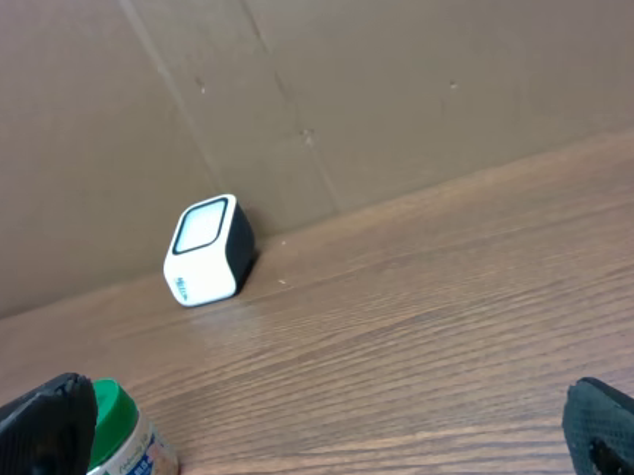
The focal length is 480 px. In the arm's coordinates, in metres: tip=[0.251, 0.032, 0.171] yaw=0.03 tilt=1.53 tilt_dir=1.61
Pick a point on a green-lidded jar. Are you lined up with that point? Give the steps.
Green-lidded jar: pixel (135, 462)
Going straight down, the gripper lands: below the picture
Offset right in the picture ≈ -0.204 m
Offset up in the picture ≈ 0.137 m
Picture right, in the arm's axes = (cos(yaw), sin(yaw)) = (cos(0.03), sin(0.03)) = (1.000, 0.030)
Picture up, in the arm's axes = (-sin(yaw), cos(yaw)) = (-0.030, 1.000)
Move = offset right × picture right + offset up × picture up = -0.204 × (1.000, 0.030) + 0.137 × (-0.030, 1.000) = (-0.208, 0.131) m
New position = tip + move = (0.251, 0.032) + (-0.208, 0.131) = (0.043, 0.163) m
Length of the move = √((-0.208)² + 0.131²) = 0.246 m
Lined up (within 0.02 m)? 0.246 ≥ 0.02, so no
